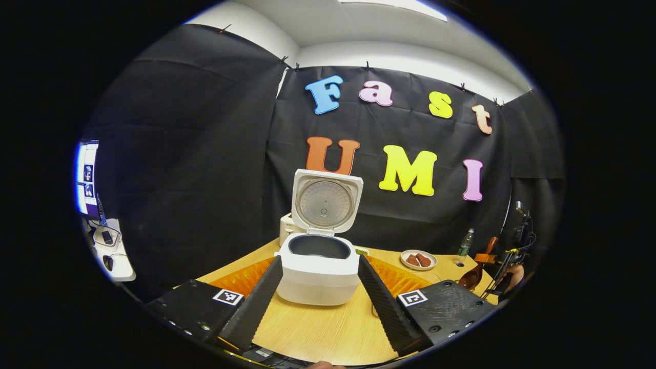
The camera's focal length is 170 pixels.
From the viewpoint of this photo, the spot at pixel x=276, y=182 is 1.030 m away.
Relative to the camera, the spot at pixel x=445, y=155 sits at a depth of 0.825 m.
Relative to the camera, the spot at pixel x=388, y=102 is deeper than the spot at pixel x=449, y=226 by 0.121 m.
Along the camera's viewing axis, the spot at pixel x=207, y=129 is 0.634 m out.
